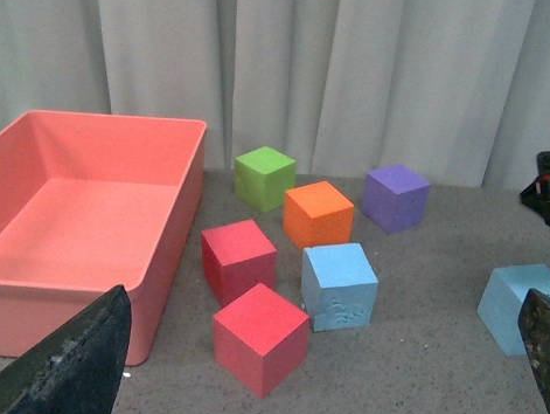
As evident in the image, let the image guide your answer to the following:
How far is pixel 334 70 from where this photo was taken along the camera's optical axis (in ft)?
2.037

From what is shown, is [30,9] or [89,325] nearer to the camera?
[89,325]

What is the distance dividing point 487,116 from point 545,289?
308 mm

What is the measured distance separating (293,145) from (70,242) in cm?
34.6

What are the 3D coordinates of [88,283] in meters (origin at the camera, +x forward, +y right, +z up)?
(0.498, -0.200, -0.082)

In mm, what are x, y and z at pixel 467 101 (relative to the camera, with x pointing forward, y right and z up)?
(637, 264, 145)

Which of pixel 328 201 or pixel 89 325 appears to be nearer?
pixel 89 325

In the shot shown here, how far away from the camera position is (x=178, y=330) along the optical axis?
0.451 metres

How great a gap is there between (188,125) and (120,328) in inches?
21.90

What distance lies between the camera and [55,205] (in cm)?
61.9

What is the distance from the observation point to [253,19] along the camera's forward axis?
589mm

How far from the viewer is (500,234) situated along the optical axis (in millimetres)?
622

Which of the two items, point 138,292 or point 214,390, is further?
point 214,390

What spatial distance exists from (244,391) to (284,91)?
0.415 meters

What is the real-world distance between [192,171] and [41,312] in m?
0.239

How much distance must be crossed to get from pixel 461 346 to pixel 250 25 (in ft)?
1.470

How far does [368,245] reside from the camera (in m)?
0.584

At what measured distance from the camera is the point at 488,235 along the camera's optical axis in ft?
2.028

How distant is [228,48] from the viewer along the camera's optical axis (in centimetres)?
65.4

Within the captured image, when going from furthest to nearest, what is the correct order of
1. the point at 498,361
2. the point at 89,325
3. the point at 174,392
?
the point at 498,361 → the point at 174,392 → the point at 89,325

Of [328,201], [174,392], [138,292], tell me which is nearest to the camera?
[138,292]

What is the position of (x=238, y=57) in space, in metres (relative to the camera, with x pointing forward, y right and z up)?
(0.619, -0.048, 0.196)

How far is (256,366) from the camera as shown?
0.372 m
